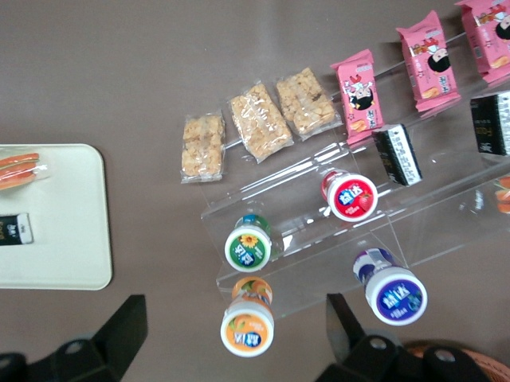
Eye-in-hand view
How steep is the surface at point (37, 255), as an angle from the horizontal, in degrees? 0
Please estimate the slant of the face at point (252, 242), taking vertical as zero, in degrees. 88
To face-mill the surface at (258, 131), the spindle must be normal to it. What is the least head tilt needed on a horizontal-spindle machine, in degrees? 69
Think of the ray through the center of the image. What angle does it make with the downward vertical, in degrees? 9
